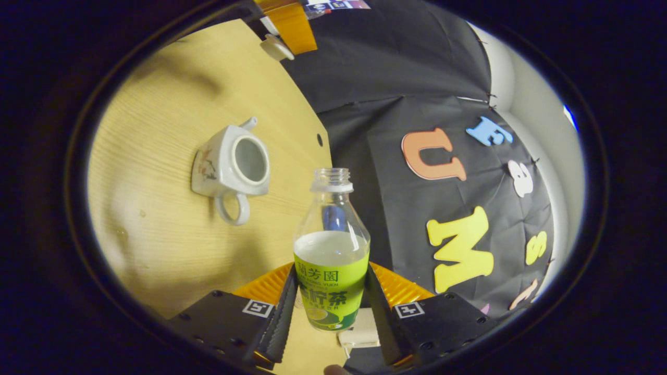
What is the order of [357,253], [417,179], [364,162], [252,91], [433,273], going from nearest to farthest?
[357,253]
[252,91]
[433,273]
[417,179]
[364,162]

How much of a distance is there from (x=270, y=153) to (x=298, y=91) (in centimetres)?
56.9

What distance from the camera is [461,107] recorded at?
0.790m

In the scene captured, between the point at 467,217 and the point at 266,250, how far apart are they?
0.758m

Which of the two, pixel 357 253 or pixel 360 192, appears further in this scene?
pixel 360 192

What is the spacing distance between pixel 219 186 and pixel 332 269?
10.7cm

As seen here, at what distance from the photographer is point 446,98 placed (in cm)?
83.5

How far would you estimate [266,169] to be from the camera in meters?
0.153

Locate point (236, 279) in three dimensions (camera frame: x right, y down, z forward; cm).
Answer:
(-11.3, 11.5, 14.2)

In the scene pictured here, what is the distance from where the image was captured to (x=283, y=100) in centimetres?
46.7

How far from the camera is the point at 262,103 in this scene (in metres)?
0.337

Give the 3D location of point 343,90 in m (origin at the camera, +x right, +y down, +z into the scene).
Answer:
(0.049, -0.659, 0.801)

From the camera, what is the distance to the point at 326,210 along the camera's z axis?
111 millimetres

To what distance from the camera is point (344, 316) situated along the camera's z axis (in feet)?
0.373

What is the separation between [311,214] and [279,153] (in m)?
0.290

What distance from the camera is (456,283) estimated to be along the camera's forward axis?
444mm

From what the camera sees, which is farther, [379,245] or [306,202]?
[379,245]

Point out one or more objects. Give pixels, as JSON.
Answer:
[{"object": "green-labelled water bottle", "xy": [333, 271]}, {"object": "teapot lid", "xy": [275, 46]}]
